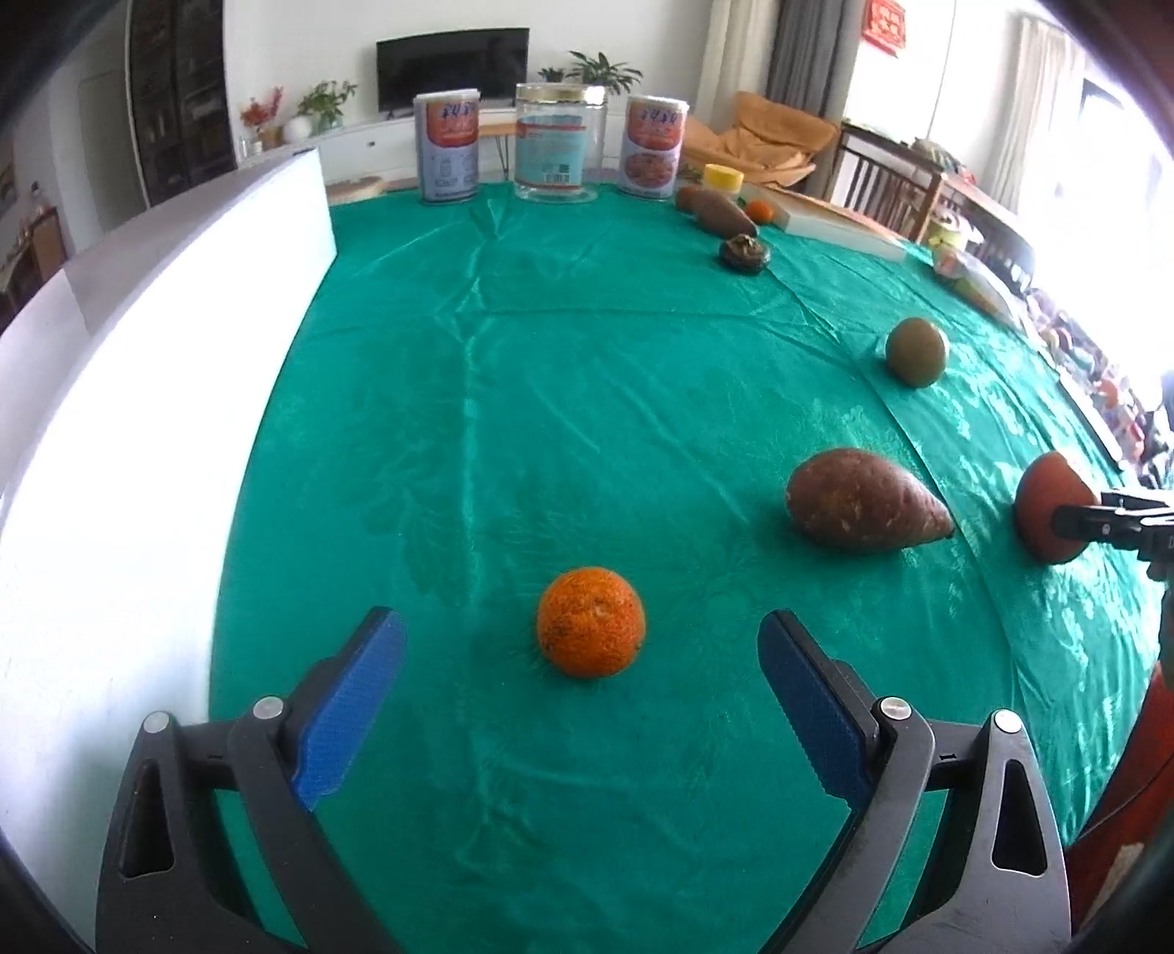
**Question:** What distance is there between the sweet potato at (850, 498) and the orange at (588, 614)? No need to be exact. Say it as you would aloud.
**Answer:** ten centimetres

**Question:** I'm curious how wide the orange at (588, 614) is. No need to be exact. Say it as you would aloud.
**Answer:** three centimetres

